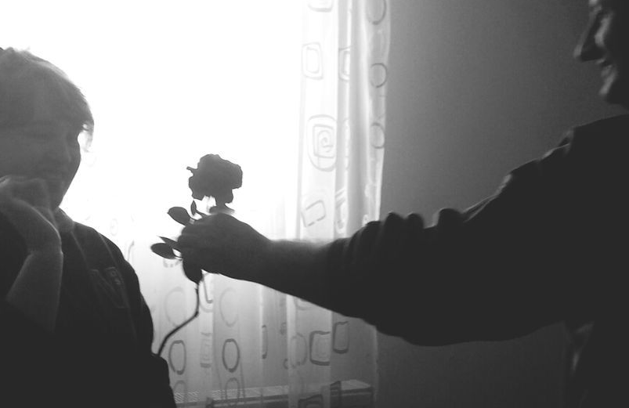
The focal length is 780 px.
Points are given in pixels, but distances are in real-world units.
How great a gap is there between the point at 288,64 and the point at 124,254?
0.67 meters

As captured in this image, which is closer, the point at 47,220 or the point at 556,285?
the point at 556,285

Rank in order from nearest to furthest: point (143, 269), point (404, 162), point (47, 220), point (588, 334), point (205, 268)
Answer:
point (588, 334) < point (205, 268) < point (47, 220) < point (143, 269) < point (404, 162)

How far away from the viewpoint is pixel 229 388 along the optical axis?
200cm

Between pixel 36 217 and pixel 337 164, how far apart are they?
1.15m

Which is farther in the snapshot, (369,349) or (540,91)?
(540,91)

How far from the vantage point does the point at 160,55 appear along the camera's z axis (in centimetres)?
198

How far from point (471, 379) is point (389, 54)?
111 centimetres

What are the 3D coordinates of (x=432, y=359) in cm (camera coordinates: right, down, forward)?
(38, 51, 252)

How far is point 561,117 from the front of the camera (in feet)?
9.03

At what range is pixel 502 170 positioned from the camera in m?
2.67

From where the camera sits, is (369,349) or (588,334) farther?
(369,349)

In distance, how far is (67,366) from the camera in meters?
1.11

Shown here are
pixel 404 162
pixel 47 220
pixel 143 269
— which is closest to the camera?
pixel 47 220

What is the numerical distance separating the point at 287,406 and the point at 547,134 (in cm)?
138

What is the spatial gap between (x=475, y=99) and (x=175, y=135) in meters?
1.12

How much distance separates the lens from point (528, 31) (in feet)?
8.85

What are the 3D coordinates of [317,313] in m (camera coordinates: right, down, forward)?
(0.01, 0.30, 2.11)

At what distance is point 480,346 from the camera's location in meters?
2.58

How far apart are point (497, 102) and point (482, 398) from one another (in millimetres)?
1003

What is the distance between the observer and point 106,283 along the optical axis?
125 cm

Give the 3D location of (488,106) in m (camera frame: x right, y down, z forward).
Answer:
(0.60, -0.34, 2.65)

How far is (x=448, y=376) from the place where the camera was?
2537 millimetres
